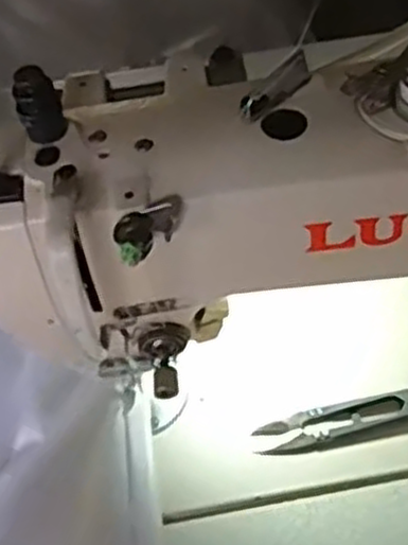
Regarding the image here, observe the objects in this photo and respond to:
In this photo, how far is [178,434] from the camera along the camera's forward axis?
1.730 feet

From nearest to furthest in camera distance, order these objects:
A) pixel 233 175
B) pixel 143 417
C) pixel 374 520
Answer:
pixel 233 175 → pixel 374 520 → pixel 143 417

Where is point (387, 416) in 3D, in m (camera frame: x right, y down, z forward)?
(0.115, 0.089, 0.513)

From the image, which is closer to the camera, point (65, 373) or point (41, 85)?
point (41, 85)

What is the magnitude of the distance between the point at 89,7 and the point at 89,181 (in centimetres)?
104.4

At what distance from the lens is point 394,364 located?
522mm

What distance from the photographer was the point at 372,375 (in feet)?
1.72

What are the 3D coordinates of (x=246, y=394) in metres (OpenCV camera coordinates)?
(0.028, 0.078, 0.536)

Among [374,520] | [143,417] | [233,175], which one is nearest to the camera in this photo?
[233,175]

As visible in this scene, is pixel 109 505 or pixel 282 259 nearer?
pixel 282 259

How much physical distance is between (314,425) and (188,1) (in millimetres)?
1016

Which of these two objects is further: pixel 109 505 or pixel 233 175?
pixel 109 505

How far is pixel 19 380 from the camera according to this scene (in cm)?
52.6

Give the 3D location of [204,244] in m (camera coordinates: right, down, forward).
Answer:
(0.000, -0.013, 0.373)

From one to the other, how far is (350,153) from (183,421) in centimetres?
24.0

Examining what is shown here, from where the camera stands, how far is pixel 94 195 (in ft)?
1.17

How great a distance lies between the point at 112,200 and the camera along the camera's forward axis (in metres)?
0.36

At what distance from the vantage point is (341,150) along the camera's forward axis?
358 mm

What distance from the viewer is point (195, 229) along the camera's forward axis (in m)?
0.37

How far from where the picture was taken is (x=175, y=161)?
36.3 cm

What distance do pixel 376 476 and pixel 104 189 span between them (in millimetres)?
256

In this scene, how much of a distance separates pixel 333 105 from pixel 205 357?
230 millimetres

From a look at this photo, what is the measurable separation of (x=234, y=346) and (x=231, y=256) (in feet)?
0.60
